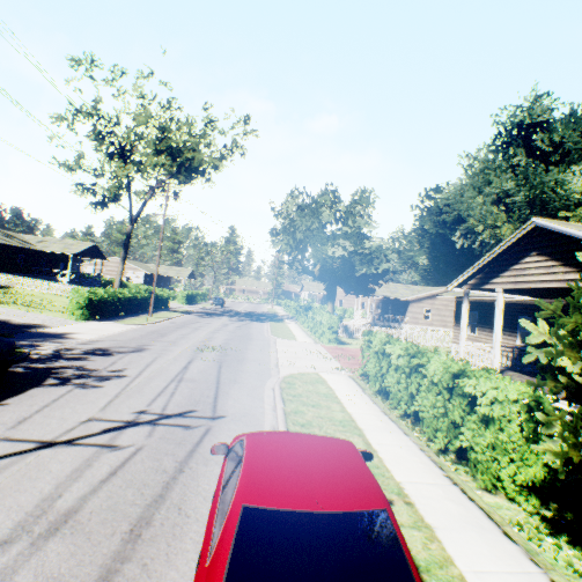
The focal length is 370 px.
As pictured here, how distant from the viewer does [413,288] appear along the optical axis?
176ft

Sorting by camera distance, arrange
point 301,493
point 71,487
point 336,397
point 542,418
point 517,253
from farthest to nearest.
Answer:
point 517,253
point 336,397
point 71,487
point 542,418
point 301,493

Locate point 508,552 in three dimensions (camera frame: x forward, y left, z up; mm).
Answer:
(5222, -3041, -3629)

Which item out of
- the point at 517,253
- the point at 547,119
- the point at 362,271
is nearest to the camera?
the point at 517,253

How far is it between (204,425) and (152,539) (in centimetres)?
414

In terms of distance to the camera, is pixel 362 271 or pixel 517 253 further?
pixel 362 271

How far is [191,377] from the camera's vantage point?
1359 cm

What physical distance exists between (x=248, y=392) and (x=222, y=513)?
8.96 metres

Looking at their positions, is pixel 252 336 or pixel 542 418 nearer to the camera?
pixel 542 418

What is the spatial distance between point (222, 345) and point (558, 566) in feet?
59.8

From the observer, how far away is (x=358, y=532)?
3.08 metres

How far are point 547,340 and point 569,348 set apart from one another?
954 mm

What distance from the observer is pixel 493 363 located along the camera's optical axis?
14273 millimetres

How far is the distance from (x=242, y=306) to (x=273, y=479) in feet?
240

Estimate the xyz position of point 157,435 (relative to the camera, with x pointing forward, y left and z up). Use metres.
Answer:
(8.32, 2.83, -3.09)

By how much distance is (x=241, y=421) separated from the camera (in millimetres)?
9677

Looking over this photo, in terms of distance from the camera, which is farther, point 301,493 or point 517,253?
point 517,253

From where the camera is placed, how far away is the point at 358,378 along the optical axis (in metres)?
15.8

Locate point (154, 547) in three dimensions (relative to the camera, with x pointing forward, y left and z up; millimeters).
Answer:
(4918, 1687, -3198)

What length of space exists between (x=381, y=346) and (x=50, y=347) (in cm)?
1364

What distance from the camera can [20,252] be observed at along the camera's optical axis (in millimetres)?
49444

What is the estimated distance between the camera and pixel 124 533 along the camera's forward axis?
5.12 m

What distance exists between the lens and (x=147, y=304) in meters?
37.8
